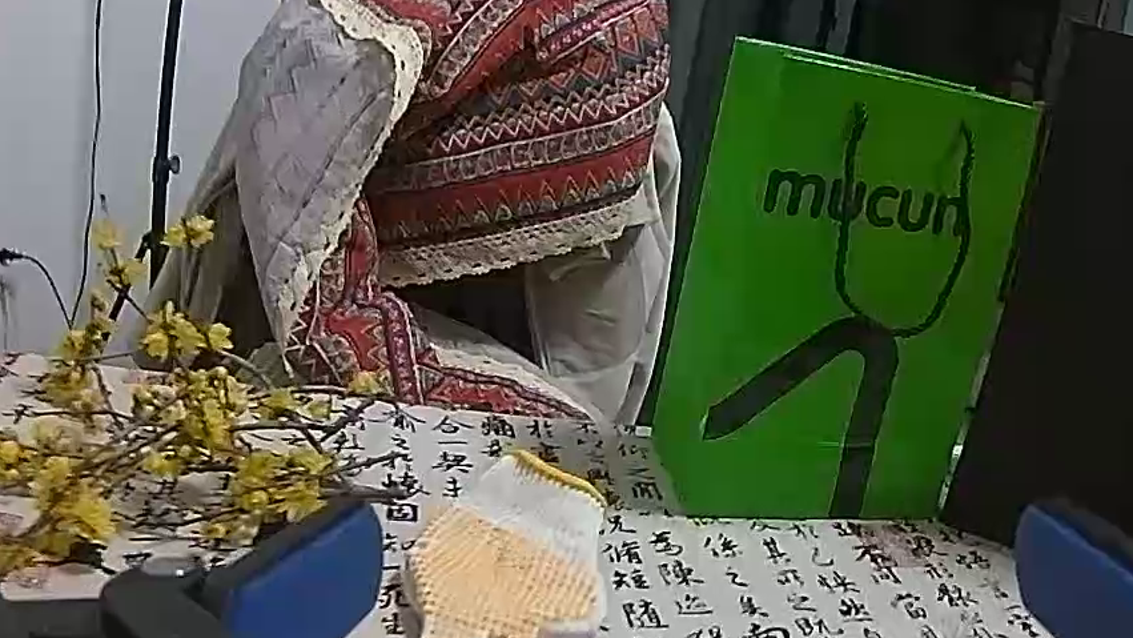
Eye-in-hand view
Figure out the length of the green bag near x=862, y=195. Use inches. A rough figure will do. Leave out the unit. 11
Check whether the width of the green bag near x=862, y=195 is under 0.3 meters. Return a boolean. true
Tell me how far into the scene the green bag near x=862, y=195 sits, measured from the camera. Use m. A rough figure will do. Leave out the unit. 0.55
